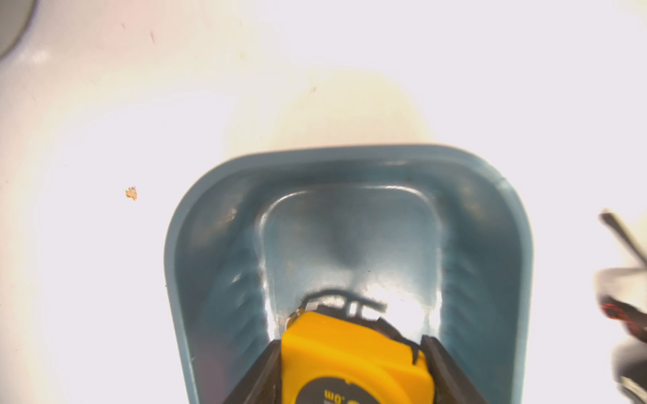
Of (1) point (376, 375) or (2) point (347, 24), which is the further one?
(2) point (347, 24)

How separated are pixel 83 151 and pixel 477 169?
0.250 m

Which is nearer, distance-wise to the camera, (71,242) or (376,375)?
(376,375)

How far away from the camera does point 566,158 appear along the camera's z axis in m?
0.161

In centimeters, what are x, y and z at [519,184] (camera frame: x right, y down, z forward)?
(13.0, -2.0, 16.3)

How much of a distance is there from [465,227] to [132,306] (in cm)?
25.3

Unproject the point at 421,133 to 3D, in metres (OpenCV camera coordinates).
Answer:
(0.057, -0.052, 0.158)

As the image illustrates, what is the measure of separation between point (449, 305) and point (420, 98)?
139 millimetres

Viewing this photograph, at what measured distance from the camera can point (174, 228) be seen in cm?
9.6

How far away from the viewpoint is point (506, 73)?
0.153 m

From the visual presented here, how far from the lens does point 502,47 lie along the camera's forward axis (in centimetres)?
15.1

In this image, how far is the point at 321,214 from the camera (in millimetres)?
162

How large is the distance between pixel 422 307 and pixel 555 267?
10.7 centimetres

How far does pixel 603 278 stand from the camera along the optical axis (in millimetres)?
174

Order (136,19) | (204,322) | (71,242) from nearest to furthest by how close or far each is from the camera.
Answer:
(204,322) → (136,19) → (71,242)

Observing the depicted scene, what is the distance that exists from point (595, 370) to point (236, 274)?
0.296 metres

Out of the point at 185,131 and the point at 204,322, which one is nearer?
the point at 204,322

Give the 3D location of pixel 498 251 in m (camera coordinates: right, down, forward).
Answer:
(0.082, 0.018, 0.117)

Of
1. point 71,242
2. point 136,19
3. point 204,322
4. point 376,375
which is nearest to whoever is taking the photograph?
point 376,375

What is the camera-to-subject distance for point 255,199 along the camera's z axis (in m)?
0.148

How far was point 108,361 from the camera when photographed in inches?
7.43

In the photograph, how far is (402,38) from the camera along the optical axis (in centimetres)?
15.0

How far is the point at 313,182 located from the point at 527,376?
0.752 ft
